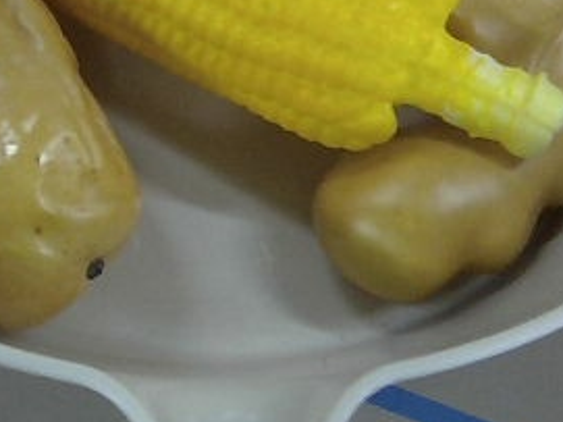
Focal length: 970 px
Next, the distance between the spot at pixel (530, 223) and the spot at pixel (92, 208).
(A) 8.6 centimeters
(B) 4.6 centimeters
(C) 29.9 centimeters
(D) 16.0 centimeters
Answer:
(A)
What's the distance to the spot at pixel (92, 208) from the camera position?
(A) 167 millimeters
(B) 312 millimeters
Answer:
(A)
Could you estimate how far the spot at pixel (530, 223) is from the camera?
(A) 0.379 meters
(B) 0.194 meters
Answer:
(B)
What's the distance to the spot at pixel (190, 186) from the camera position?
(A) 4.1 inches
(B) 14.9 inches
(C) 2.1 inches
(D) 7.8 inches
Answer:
(D)
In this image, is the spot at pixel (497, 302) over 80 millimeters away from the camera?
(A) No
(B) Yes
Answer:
(B)
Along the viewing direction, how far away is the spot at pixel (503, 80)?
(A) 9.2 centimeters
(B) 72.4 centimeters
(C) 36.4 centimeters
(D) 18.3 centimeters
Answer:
(D)
